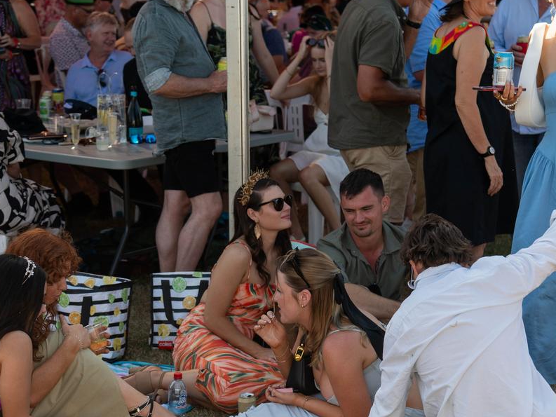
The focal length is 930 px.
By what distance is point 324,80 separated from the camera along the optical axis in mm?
6189

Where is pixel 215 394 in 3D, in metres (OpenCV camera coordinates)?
(-0.25, 0.73, 3.70)

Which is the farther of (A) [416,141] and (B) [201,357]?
(A) [416,141]

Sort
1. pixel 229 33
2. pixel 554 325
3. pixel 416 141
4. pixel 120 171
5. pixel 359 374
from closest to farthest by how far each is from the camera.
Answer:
pixel 359 374, pixel 554 325, pixel 229 33, pixel 416 141, pixel 120 171

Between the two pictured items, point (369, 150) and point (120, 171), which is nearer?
point (369, 150)

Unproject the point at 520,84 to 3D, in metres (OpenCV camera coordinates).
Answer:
(0.96, -0.49, 3.66)

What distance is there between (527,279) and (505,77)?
3.66 ft

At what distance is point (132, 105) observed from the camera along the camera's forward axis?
5.76m

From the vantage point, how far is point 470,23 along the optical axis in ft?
12.6

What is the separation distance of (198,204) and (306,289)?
1.95m

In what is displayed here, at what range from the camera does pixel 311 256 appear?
3008mm

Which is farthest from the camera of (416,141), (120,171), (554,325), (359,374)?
(120,171)

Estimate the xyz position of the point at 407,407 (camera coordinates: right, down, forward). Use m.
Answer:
(0.43, 0.67, 3.12)

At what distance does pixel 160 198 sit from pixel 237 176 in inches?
97.2

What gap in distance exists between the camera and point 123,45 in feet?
23.1

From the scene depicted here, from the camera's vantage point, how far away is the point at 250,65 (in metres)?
5.97

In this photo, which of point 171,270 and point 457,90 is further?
point 171,270

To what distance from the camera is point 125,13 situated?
827 centimetres

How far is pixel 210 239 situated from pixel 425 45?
5.58 feet

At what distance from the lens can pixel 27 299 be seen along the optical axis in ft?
8.79

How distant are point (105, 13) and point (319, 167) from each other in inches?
84.9

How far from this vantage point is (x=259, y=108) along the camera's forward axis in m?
5.79

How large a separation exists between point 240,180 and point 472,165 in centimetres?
110
